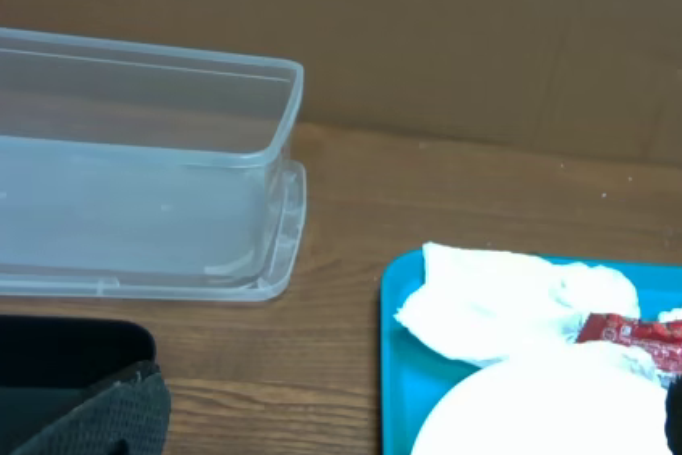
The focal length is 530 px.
Ignoring sideways offset, the teal rectangular serving tray located at (421,375) is ahead of the fingertips along the tool axis by 0.160 meters.
